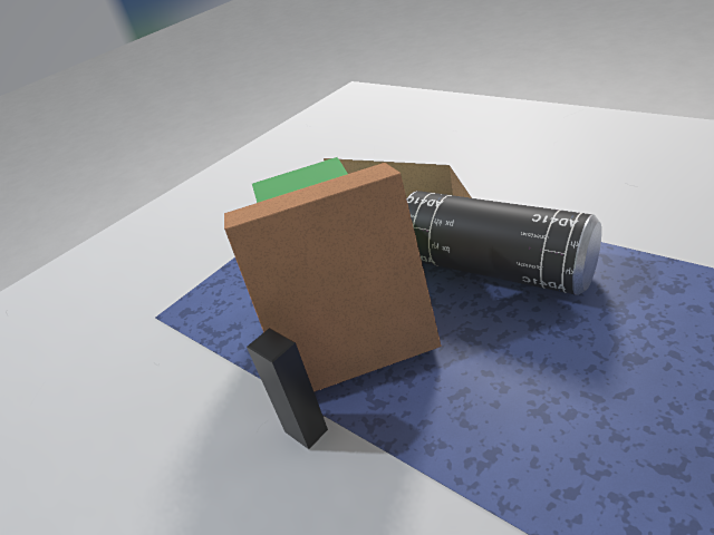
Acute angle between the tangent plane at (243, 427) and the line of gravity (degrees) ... 90
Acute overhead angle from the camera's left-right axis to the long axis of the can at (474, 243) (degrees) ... 32
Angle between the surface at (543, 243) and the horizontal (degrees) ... 46
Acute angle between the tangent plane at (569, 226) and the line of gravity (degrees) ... 75
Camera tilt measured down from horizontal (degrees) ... 36
